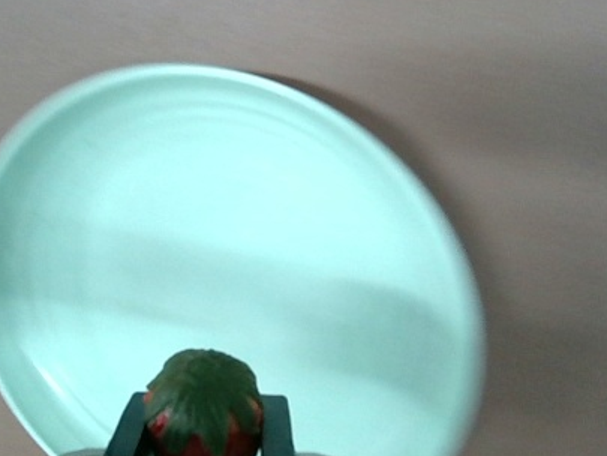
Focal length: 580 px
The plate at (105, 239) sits 23.2 cm from the camera.
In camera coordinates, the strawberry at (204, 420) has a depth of 13.2 cm.
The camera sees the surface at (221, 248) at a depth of 22.4 cm.
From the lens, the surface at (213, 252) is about 22.6 cm away.
